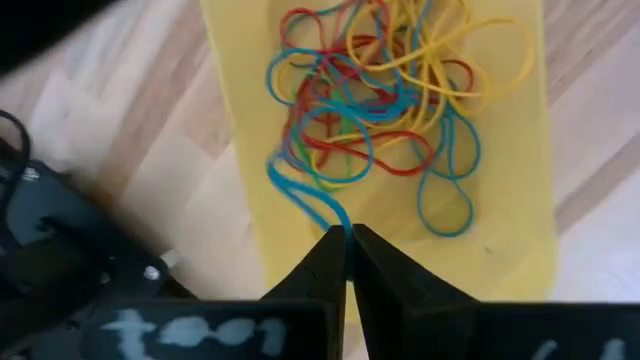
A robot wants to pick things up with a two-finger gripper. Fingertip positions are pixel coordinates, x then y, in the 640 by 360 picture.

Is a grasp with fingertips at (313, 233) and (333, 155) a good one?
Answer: Yes

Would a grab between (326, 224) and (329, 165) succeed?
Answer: Yes

